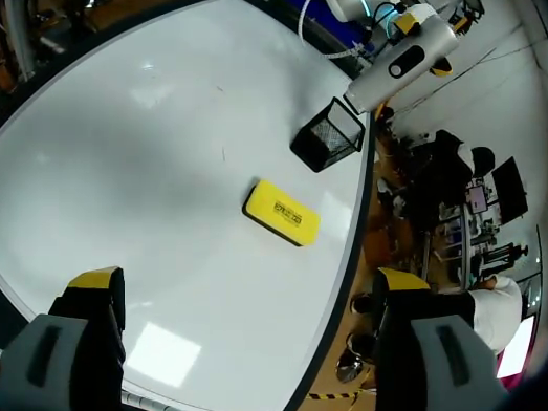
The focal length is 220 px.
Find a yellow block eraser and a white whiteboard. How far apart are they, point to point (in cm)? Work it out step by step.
Yellow block eraser: pixel (283, 213), depth ~ 28.9 cm
White whiteboard: pixel (117, 150), depth ~ 24.7 cm
Offset across the image ~ 22.9 cm
Depth offset = 28.9 - 24.7 = 4.2 cm
Distance = sqrt(offset across the image**2 + depth offset**2) = sqrt(22.9**2 + 4.2**2) = 23.3 cm
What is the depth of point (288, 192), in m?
0.337
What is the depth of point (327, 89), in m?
0.516
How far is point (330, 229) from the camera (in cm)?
34.7
